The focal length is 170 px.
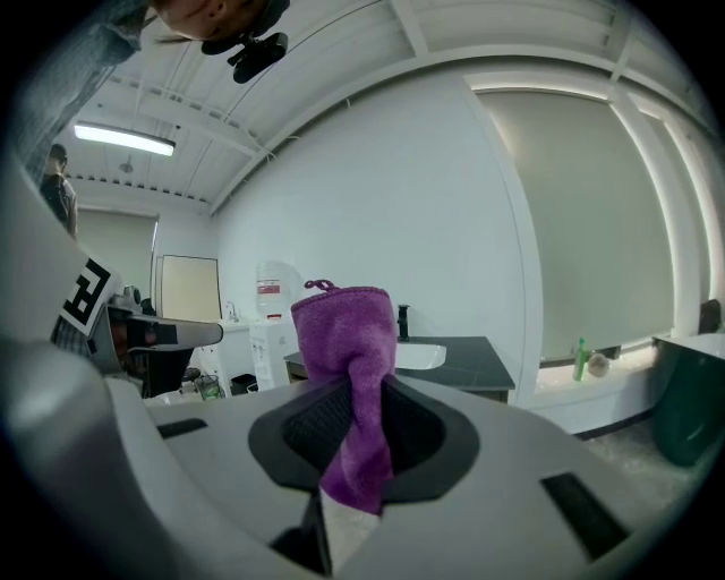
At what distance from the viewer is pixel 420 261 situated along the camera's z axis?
89.2 cm

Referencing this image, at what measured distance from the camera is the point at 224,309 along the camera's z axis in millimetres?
2293

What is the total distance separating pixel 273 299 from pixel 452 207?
134.1cm

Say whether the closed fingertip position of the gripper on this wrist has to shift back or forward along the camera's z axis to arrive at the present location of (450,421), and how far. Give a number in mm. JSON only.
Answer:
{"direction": "back", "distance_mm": 55}

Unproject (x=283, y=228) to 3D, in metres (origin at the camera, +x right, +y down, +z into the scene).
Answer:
(-0.768, -0.578, 1.469)

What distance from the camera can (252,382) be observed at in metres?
1.411

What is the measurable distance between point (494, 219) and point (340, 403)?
1.001 metres

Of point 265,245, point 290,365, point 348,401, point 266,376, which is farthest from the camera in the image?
point 265,245

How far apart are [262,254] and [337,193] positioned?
1081 mm

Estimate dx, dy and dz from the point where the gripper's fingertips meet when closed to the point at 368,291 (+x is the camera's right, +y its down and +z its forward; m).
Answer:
(0.009, -0.052, 0.000)

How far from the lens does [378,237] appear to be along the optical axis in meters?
1.007

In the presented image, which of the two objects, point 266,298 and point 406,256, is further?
point 266,298

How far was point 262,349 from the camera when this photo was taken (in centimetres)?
113.2

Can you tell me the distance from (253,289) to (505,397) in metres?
2.215

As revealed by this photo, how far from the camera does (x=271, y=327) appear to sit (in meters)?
1.134

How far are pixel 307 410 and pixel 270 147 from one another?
247.8cm

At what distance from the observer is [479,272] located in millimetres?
753

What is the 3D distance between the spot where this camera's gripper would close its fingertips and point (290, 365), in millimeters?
700

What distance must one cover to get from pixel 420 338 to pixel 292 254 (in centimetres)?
120.0

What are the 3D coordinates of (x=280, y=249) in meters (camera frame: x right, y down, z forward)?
(-0.800, -0.376, 1.491)

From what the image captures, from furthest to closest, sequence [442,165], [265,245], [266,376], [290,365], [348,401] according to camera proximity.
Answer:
[265,245], [266,376], [442,165], [290,365], [348,401]

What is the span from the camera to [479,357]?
0.517 m

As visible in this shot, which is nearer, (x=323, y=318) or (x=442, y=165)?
(x=323, y=318)

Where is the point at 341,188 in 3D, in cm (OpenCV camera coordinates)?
(-17.6, -74.4, 114.6)

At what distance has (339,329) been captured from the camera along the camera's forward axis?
0.101 metres

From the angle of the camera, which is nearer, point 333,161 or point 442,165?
point 442,165

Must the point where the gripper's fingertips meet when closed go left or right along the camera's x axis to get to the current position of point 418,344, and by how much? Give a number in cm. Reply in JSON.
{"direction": "right", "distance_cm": 26.5}
